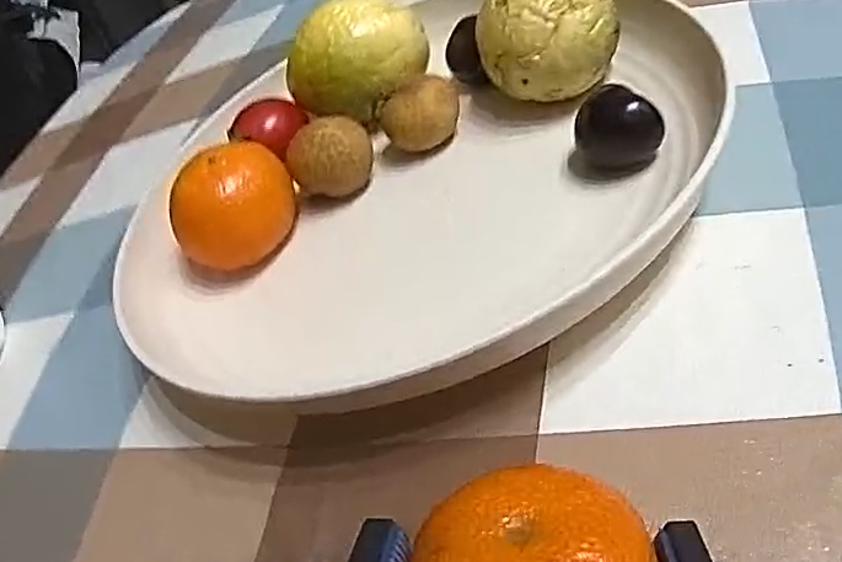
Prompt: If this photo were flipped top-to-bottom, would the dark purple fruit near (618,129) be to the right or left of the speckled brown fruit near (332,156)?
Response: Right.

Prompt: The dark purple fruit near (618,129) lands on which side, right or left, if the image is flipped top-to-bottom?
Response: Right.

